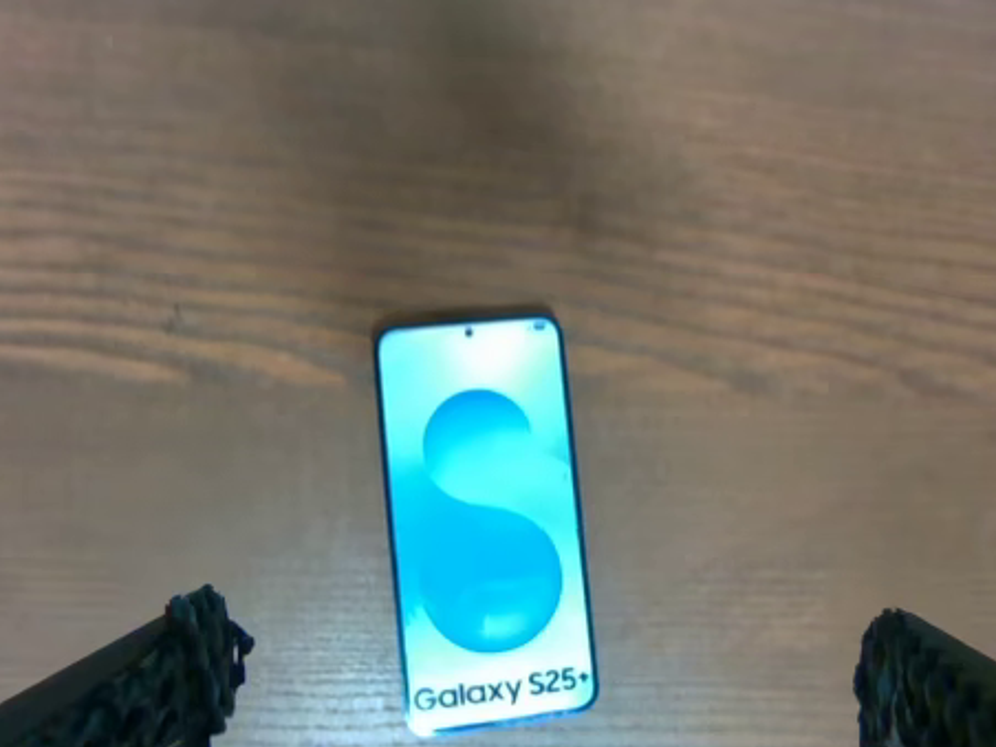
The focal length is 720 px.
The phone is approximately 7.5 centimetres in width.
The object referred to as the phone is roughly 15.9 centimetres long.
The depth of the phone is 28.4 centimetres.
